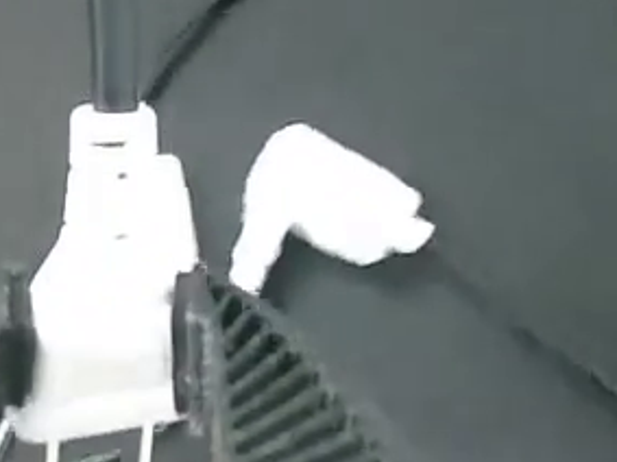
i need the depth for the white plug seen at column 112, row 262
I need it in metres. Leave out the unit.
0.125
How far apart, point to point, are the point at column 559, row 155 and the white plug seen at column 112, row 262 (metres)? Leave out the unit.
0.241
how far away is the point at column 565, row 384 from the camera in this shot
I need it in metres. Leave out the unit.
0.320
